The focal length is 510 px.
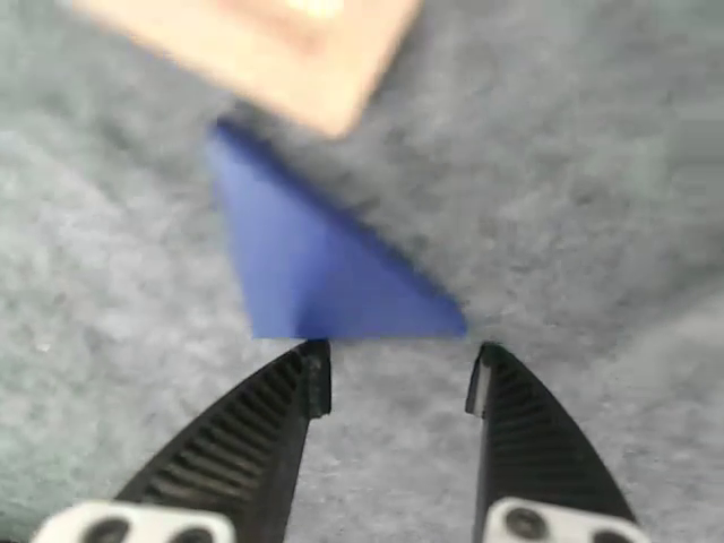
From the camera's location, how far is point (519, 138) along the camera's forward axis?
0.300 feet

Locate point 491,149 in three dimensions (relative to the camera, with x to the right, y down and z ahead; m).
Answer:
(0.024, -0.021, 0.093)

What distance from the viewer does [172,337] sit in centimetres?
13.1

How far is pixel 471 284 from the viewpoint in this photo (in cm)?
11.2

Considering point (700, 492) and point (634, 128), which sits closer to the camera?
point (634, 128)

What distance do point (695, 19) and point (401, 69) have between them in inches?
1.77

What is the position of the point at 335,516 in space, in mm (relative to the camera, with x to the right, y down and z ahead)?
(-7, 87, 179)

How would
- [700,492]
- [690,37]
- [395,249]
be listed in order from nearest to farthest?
[690,37] → [395,249] → [700,492]

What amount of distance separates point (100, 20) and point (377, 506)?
0.156 m

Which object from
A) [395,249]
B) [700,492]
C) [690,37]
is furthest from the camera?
[700,492]

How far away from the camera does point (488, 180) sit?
97 mm

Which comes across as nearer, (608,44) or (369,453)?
(608,44)

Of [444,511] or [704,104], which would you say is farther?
[444,511]

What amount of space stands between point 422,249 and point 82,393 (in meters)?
0.110

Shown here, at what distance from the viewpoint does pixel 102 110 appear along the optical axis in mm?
96

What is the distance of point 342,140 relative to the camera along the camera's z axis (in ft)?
0.311

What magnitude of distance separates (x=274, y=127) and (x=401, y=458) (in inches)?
4.16

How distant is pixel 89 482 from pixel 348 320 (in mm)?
127

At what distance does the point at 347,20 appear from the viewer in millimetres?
80

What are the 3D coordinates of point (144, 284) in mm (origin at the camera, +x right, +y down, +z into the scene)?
(-50, 4, 121)

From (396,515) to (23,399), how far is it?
0.404 ft

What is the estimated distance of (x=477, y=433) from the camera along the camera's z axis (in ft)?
0.470

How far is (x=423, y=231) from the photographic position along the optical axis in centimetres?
10.5
